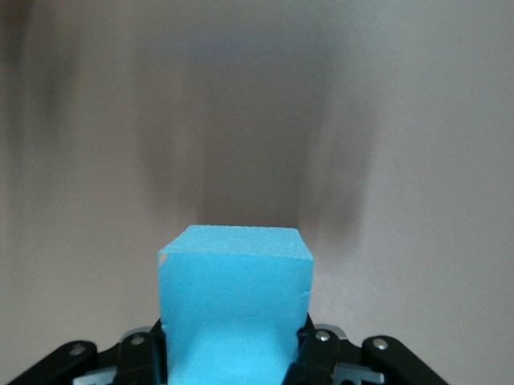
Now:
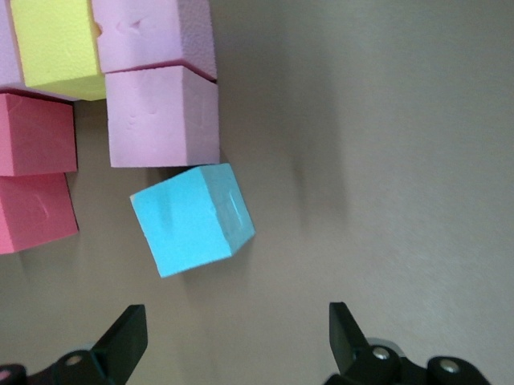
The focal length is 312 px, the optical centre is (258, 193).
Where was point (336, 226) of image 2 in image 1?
[159, 88]
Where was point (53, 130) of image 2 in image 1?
out of view
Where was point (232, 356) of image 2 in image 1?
[17, 235]
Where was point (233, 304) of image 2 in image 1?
[27, 169]
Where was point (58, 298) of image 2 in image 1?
out of view
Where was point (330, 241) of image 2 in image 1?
[149, 105]
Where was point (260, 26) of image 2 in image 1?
out of view
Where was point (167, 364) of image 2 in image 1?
out of view
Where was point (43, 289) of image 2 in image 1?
out of view
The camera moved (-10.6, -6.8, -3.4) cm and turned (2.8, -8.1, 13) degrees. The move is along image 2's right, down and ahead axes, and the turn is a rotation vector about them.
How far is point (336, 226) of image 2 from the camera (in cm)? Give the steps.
Match in image 1: (159, 88)
Lens distortion: small
Without the rotation = (159, 88) rotated by (-2.8, 8.1, -13) degrees = (188, 127)
Shift in x = 188 - 336 = -148 px
Pixels from centre = 188 - 258 = -70 px
Depth = (focal length · move right - pixels from centre · move ahead) / shift = (312 · (-10.6) - (-70) · (-3.4)) / (-148) = (-3307.2 - 238) / (-148) = -3545.2 / (-148) = 24.0 cm
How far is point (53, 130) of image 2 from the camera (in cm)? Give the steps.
Match in image 1: out of view, so can't triangulate
Depth ≈ 25.8 cm
